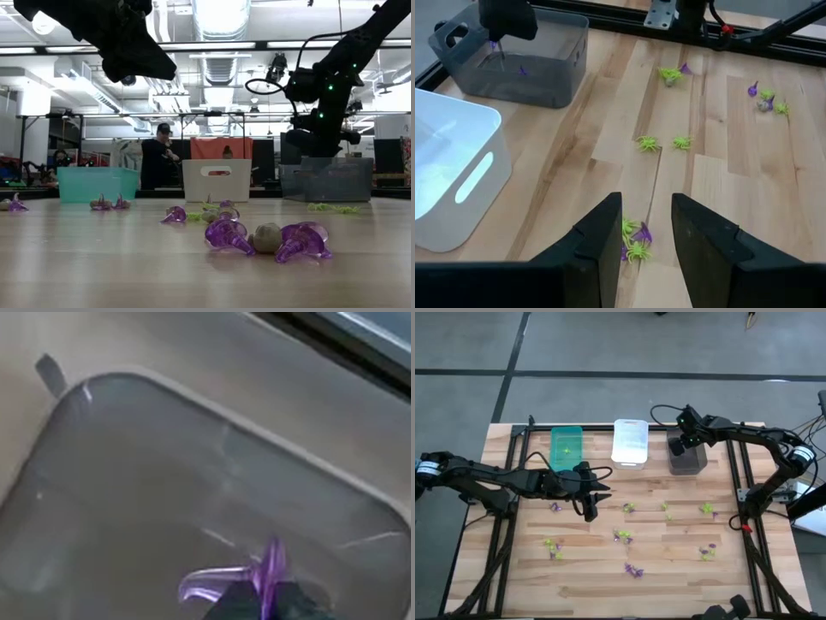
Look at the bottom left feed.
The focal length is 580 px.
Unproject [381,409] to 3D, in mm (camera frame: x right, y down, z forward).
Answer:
(54, -17, 176)

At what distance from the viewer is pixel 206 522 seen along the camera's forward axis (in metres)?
0.165

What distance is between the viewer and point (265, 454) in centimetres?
17.0

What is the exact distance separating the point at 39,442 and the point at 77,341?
0.032 m

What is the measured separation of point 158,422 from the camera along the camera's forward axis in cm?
16.9

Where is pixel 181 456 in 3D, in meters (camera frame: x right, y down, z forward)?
(-0.007, -0.003, 0.168)

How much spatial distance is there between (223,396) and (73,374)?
0.144ft

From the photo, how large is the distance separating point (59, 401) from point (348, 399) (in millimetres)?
85

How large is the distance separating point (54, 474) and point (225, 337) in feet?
0.211

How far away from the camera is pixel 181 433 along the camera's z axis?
0.169m

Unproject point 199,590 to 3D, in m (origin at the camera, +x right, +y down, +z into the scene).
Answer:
(-0.002, 0.036, 0.161)

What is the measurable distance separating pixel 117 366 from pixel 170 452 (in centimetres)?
3.0

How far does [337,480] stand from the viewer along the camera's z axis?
0.171 meters

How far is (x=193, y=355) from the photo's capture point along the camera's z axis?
0.570ft

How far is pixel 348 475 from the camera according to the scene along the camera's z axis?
172 millimetres

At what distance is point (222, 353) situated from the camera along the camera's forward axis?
0.573ft

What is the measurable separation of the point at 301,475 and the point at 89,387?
0.067 m

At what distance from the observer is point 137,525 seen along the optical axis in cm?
16.3
